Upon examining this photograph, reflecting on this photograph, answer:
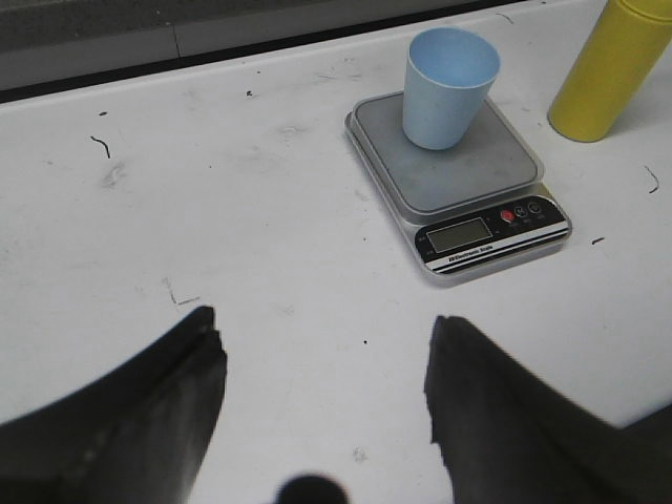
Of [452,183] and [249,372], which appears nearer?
[249,372]

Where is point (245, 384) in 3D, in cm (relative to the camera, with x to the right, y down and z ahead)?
(-6.7, 11.3, 37.6)

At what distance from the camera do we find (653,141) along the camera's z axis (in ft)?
1.816

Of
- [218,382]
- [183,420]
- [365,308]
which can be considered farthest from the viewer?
[365,308]

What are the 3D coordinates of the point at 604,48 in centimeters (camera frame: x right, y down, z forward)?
(24.1, -16.2, 46.8)

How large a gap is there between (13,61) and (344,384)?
17.04 inches

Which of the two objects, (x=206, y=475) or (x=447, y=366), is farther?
(x=206, y=475)

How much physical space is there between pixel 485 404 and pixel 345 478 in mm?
289

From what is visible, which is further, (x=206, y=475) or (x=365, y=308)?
(x=365, y=308)

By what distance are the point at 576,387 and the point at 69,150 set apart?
484 millimetres

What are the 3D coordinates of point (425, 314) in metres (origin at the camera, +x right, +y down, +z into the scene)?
(0.072, 0.070, 0.418)

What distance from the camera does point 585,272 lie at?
1.481 ft

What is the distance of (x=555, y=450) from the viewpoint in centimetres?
7.0

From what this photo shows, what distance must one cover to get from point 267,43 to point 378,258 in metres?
0.306

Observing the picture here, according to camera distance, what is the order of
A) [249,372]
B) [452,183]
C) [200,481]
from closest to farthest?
1. [200,481]
2. [249,372]
3. [452,183]

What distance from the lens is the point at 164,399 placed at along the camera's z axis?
0.277 feet

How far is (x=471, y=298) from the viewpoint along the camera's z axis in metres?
0.429

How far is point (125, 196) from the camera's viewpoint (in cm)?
46.3

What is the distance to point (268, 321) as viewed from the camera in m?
0.404

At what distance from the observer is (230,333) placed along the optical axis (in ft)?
1.302

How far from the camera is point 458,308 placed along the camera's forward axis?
42.3 centimetres

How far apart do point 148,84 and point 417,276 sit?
0.349 m

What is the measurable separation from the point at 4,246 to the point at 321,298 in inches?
10.39
